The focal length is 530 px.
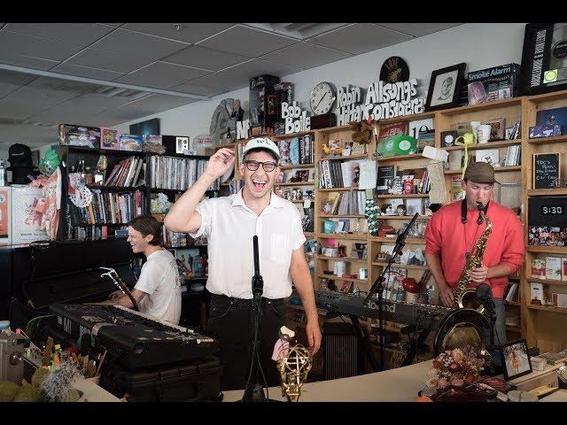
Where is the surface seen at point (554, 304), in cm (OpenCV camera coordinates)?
(214, 73, 417)

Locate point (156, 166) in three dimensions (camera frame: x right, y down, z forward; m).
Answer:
(-1.49, -0.54, 6.15)

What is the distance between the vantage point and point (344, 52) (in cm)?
575

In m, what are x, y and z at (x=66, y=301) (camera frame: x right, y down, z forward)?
(-1.48, 0.61, 3.59)

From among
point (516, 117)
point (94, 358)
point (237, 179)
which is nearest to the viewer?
point (94, 358)

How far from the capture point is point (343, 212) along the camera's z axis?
579 centimetres

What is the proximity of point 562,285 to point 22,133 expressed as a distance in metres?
11.9

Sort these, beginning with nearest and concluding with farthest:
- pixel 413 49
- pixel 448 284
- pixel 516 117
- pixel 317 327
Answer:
pixel 317 327 → pixel 448 284 → pixel 516 117 → pixel 413 49

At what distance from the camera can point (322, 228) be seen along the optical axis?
19.9 ft

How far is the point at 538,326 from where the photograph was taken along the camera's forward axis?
435 cm

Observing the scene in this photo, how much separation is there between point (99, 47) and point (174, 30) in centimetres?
107

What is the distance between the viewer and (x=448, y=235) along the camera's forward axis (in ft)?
12.0

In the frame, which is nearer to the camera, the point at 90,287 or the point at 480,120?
the point at 90,287

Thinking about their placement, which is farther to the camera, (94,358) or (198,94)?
(198,94)

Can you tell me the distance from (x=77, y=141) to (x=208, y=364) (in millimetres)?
4253

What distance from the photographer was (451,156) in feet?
15.9

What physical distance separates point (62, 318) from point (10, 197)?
265cm

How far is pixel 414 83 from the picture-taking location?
5152mm

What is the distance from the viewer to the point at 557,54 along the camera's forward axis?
13.5 feet

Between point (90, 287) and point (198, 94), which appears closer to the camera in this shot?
point (90, 287)

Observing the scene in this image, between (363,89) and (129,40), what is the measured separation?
2.51 meters

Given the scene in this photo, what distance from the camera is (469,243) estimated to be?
11.6 feet

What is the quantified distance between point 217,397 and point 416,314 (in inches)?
82.0
